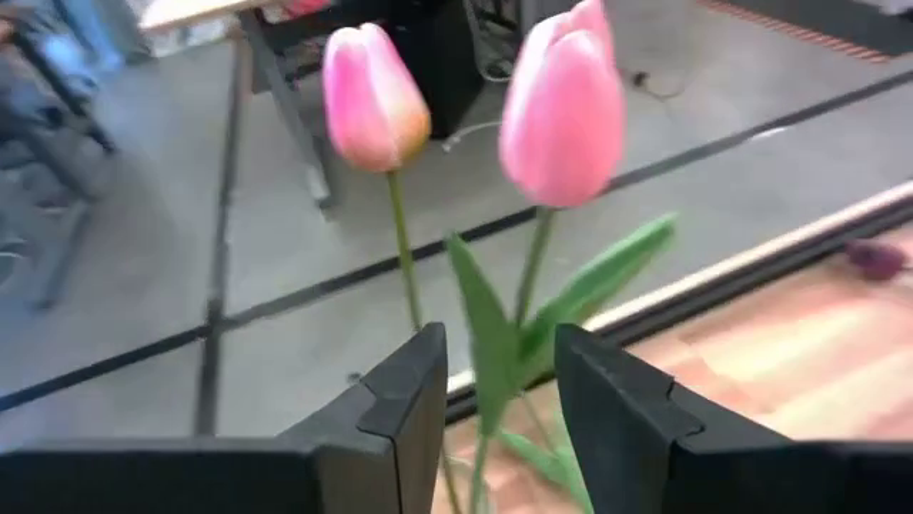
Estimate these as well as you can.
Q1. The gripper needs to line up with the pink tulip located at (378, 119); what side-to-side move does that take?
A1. 0.036 meters to the left.

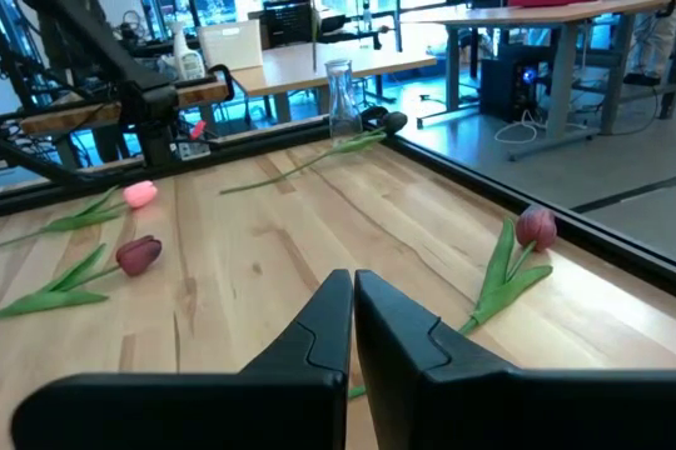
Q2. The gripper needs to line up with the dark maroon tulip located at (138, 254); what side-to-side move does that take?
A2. 0.201 meters to the left.

